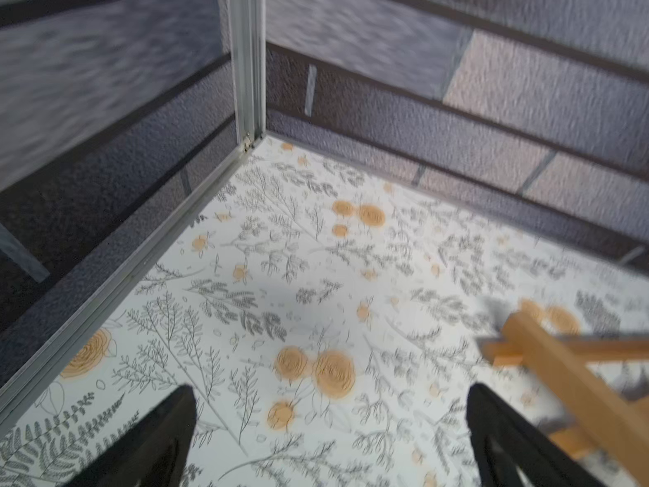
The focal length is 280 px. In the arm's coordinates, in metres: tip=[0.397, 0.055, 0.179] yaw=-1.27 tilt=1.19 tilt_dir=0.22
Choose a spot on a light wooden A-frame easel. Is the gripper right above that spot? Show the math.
Light wooden A-frame easel: at (614, 425)
Where the gripper would land: (291, 449)
Gap right in the picture ≈ 0.250 m
Gap up in the picture ≈ 0.012 m
Picture right, in the arm's axes = (cos(yaw), sin(yaw)) = (cos(-1.27), sin(-1.27)) = (0.296, -0.955)
Picture up, in the arm's axes = (-sin(yaw), cos(yaw)) = (0.955, 0.296)
Move = gap right * picture right + gap up * picture up = 0.250 * (0.296, -0.955) + 0.012 * (0.955, 0.296) = (0.085, -0.235) m
Goal = tip + move = (0.397, 0.055) + (0.085, -0.235) = (0.482, -0.180) m
Distance to move = sqrt(0.085^2 + (-0.235)^2) = 0.250 m
Lined up (within 0.02 m)? 0.250 >= 0.02, so no
